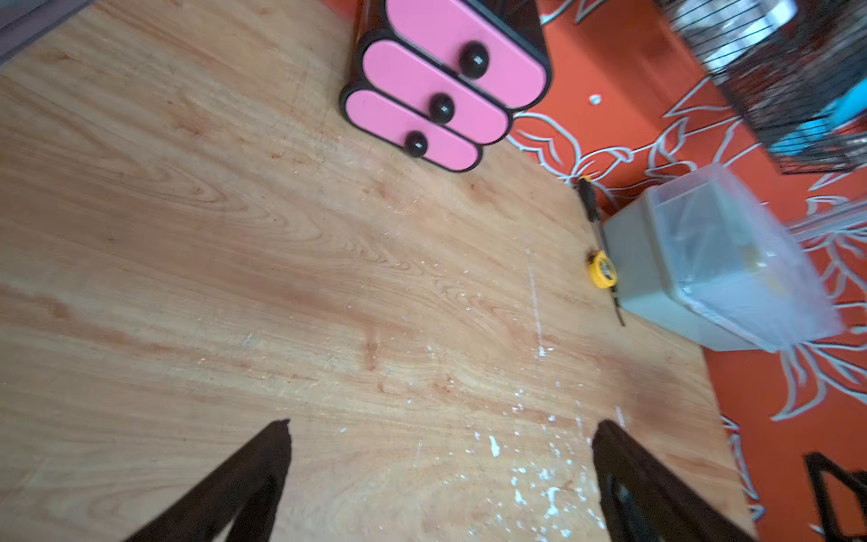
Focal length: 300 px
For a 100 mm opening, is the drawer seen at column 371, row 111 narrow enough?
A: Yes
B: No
A: Yes
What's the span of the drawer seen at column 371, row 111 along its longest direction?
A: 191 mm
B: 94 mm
A: 191 mm
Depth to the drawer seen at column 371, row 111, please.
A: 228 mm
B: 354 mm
B: 354 mm
